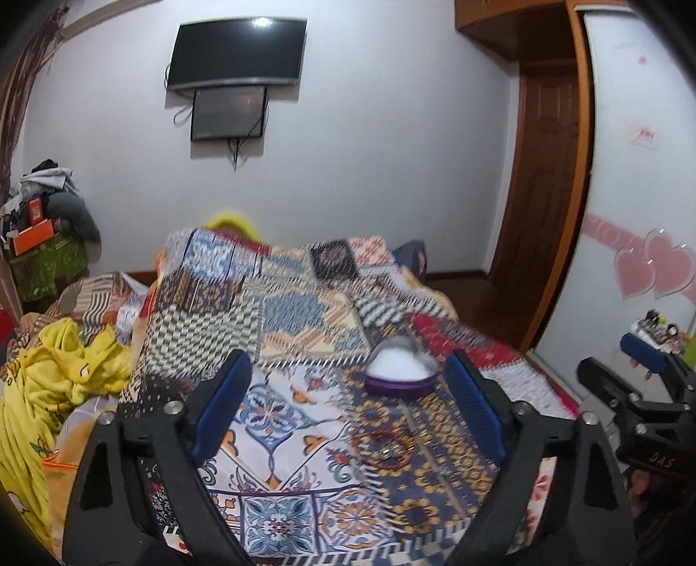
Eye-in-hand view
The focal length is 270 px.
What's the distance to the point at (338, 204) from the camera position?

5.1 ft

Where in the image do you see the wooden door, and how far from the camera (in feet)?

(548, 174), 4.7 ft

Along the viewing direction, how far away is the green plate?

green plate not visible

